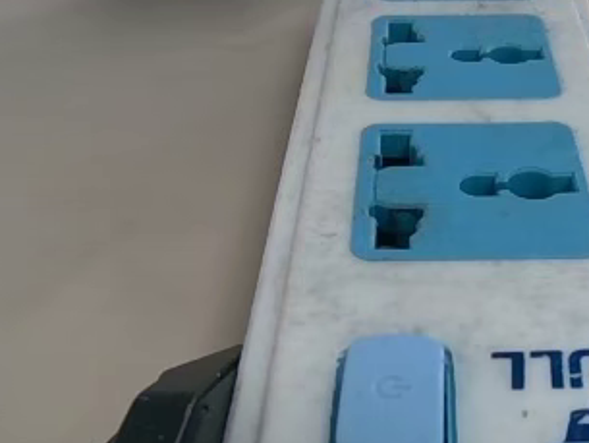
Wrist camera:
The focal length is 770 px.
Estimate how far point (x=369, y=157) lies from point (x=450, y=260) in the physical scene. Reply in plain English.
About 2.7 cm, straight-line.
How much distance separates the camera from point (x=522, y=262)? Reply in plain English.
9.3 cm, roughly.
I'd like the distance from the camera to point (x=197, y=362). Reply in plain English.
I'd estimate 9.4 cm.
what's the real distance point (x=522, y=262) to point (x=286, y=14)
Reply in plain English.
My estimate is 15.7 cm.
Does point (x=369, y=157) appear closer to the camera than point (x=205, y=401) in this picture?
No.
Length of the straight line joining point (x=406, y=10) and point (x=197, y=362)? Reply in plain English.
Around 9.7 cm, point to point.
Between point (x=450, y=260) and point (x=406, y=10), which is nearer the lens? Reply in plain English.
That would be point (x=450, y=260).
